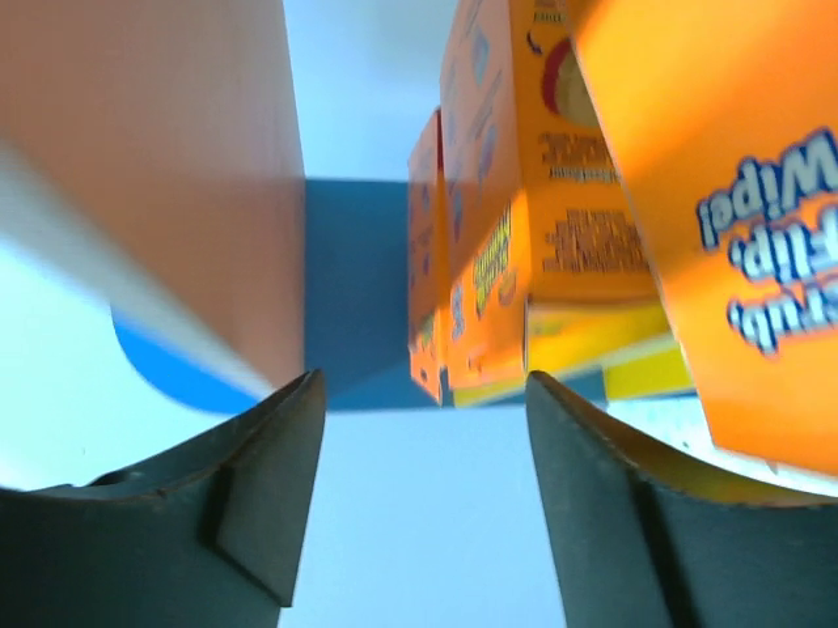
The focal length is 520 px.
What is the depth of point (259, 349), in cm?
18.3
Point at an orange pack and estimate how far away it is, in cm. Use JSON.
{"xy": [428, 280], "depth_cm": 28.9}
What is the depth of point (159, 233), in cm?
8.3
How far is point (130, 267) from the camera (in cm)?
7.3
